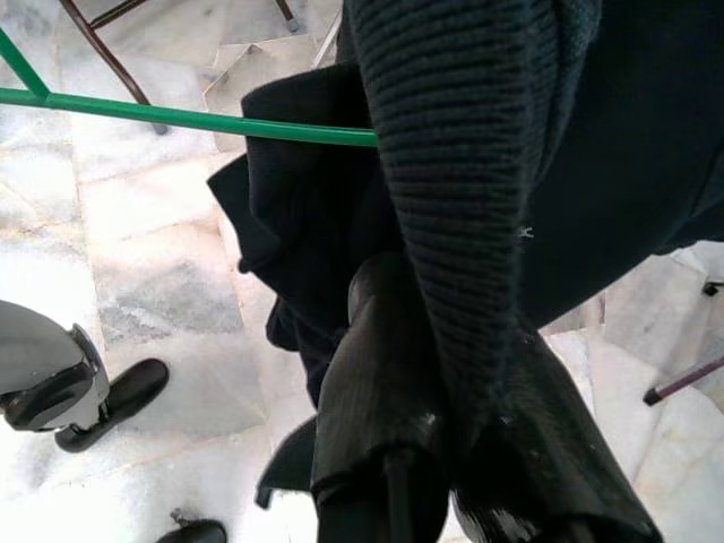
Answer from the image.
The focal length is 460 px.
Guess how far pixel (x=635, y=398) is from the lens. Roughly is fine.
Looks like 37 inches.
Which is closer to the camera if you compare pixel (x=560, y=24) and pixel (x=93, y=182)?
Pixel (x=560, y=24) is nearer the lens.
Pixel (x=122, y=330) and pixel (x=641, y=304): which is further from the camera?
Pixel (x=641, y=304).
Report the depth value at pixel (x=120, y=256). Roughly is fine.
It's 33 inches away.
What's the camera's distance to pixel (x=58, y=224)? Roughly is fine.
Around 34 inches.
